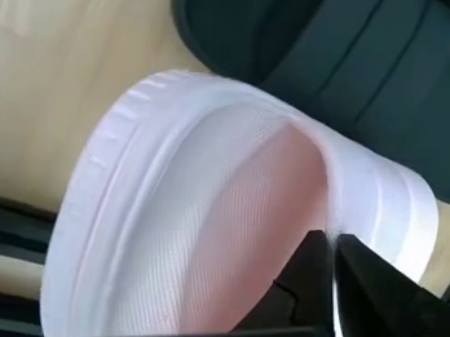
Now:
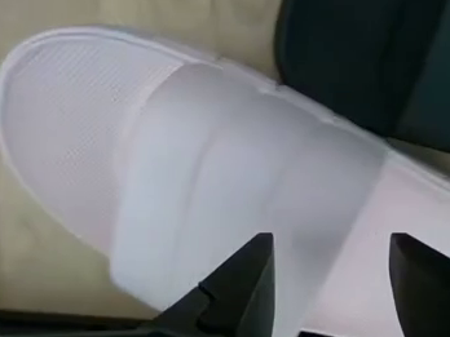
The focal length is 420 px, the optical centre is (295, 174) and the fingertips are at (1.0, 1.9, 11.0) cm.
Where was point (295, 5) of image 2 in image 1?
out of view
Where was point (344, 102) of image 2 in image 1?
[227, 58]
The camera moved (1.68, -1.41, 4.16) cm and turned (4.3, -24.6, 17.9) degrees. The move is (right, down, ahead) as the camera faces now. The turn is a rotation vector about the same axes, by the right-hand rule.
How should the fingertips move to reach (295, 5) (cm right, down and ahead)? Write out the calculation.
In image 1: out of view, so can't triangulate
Depth ≈ 15.7 cm
Right of the camera = (x − centre x) × depth ÷ focal length = (295 − 295) × 15.7 ÷ 420 = 0.0 cm
Down from the camera = (y − centre y) × depth ÷ focal length = (5 − 174) × 15.7 ÷ 420 = -6.3 cm
From the fingertips = (right, down, depth) − fingertips = (0.0, -6.3, 15.7) − (1.0, 1.9, 11.0) = (-1.0, -8.2, 4.7) cm
Between the fingers? no
